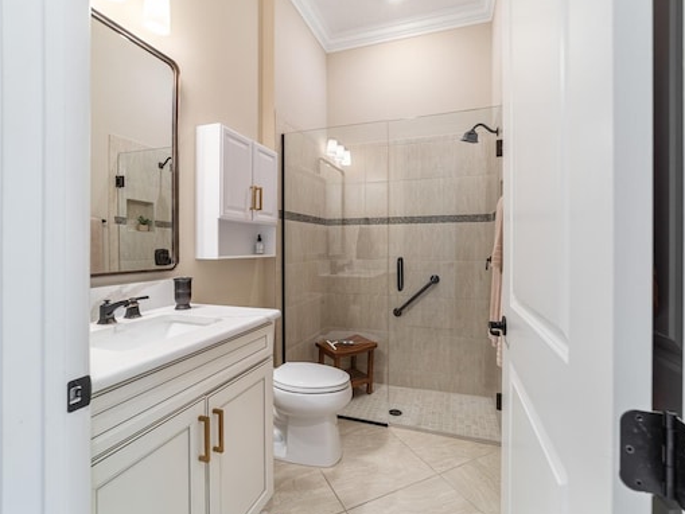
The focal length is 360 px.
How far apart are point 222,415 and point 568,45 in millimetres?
1264

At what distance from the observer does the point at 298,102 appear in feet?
8.90

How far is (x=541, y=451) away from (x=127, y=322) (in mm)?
1343

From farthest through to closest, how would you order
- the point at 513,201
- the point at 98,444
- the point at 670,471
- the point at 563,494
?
the point at 513,201, the point at 98,444, the point at 563,494, the point at 670,471

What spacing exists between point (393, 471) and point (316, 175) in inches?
81.3

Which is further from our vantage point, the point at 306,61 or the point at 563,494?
the point at 306,61

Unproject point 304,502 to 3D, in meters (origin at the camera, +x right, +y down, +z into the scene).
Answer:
(-0.17, 1.09, 1.64)

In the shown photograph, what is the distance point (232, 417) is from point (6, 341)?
2.72ft

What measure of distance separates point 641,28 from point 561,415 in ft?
1.70

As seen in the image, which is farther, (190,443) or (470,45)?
(470,45)

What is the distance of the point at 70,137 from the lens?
23.3 inches

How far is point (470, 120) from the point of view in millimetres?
2672

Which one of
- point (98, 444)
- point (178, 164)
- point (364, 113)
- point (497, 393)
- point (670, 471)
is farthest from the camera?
point (364, 113)

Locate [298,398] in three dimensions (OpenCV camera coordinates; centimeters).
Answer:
(-22, 71, 184)

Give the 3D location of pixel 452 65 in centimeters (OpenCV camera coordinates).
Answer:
(89, -154, 287)

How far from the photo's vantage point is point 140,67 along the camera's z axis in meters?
1.46

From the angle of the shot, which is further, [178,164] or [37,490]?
[178,164]

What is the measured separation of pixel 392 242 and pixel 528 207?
6.96ft

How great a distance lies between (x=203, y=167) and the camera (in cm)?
174

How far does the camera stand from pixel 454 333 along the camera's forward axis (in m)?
2.78

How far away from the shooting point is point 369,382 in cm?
277

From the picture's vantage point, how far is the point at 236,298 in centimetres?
210

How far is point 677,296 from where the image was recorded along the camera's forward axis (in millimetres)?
413
